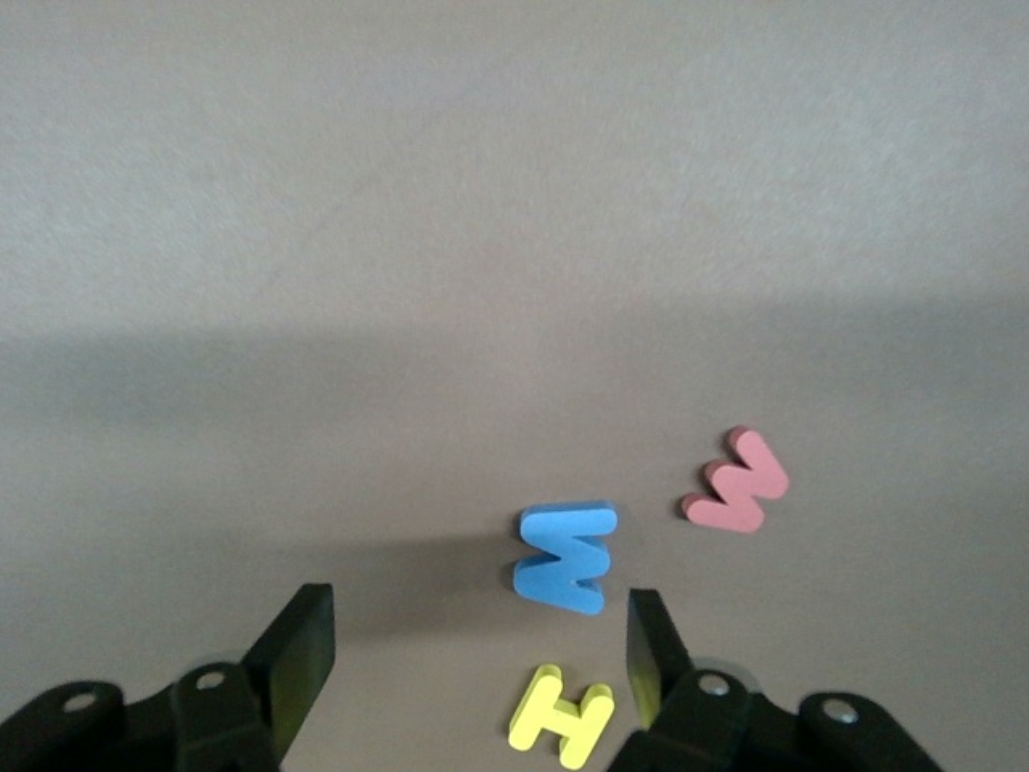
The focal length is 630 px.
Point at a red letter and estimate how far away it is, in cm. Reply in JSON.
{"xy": [737, 480], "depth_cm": 20.4}
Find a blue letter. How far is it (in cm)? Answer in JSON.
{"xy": [566, 557], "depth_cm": 20.8}
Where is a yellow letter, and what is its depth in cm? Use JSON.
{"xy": [563, 716], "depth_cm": 21.8}
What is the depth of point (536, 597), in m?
0.210
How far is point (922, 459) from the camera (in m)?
0.212
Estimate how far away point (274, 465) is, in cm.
20.7
